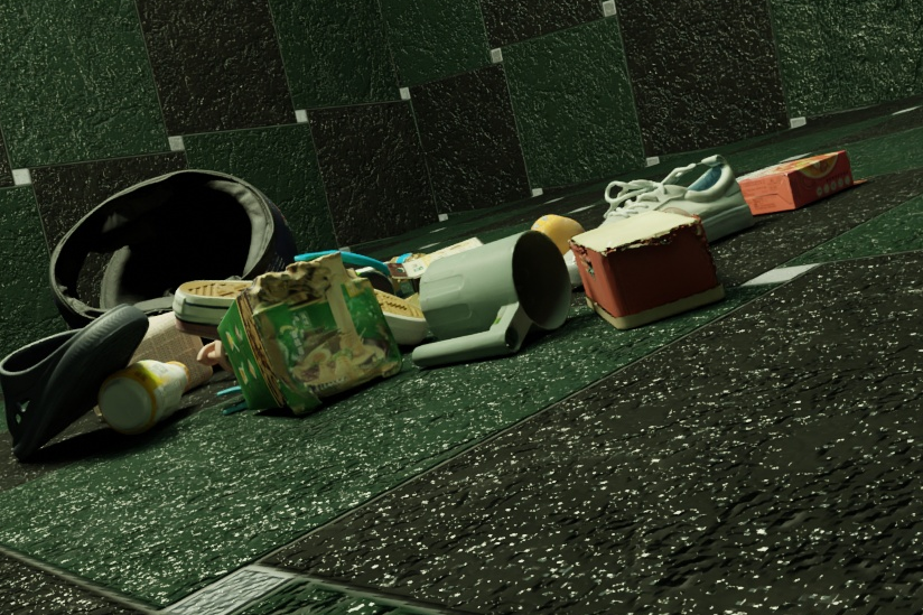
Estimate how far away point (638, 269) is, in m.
0.780
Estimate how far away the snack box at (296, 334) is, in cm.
86.6
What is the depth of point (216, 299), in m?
0.939
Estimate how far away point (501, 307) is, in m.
0.809
